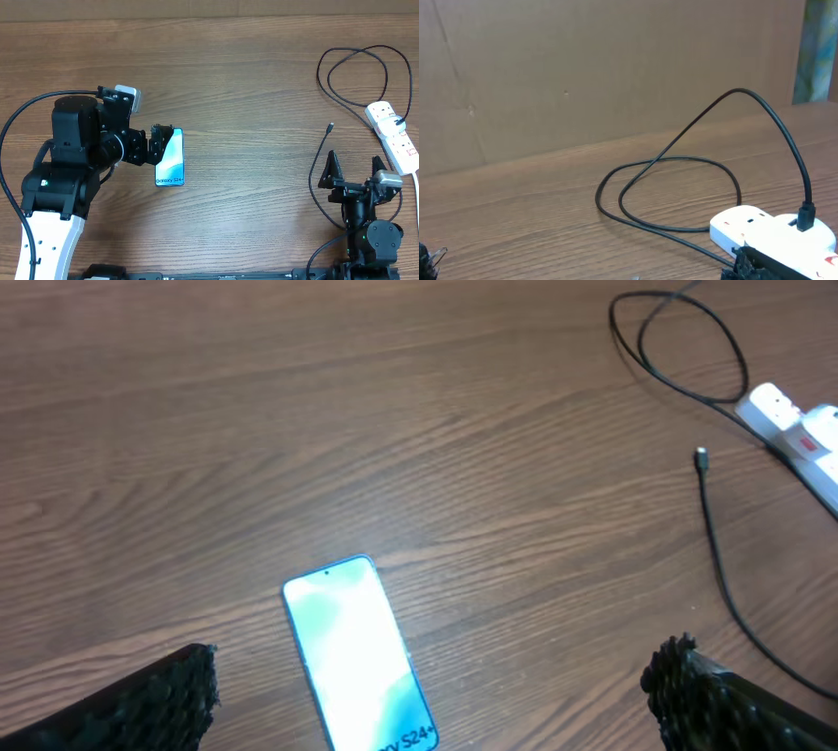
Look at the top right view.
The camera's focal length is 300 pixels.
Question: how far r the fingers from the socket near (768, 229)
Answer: ~24.0 centimeters

